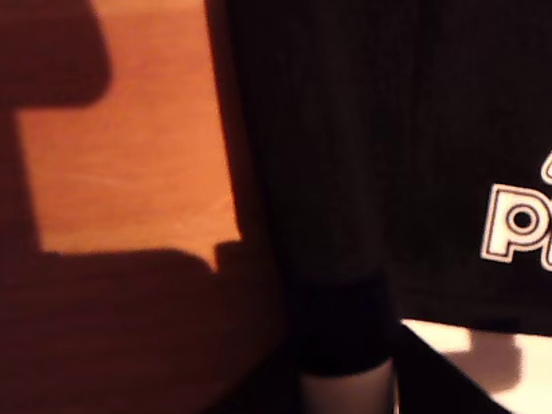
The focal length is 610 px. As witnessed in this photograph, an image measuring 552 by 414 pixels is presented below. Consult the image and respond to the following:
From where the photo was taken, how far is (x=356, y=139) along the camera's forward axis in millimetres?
119

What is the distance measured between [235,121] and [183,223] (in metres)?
0.02

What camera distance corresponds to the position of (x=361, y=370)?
0.11m

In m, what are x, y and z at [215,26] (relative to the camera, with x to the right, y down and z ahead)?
(-0.011, -0.034, 0.116)

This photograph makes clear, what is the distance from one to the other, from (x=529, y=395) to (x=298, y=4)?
0.10 metres

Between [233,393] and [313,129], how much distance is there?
0.05 metres

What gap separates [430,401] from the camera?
95 millimetres

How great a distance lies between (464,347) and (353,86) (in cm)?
6.2

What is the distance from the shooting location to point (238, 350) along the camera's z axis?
0.435ft

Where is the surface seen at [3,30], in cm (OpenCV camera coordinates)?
(-4.9, -3.2, 11.6)

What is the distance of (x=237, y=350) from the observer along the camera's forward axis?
0.13 metres

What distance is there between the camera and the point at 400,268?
12.5 cm

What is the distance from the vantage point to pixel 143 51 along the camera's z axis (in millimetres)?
117

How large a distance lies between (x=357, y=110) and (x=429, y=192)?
0.073ft

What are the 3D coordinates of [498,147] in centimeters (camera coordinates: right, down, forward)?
(4.5, -1.2, 11.9)

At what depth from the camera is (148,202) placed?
0.12 metres

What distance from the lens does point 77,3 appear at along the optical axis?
115mm

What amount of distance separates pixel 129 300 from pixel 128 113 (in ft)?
0.13
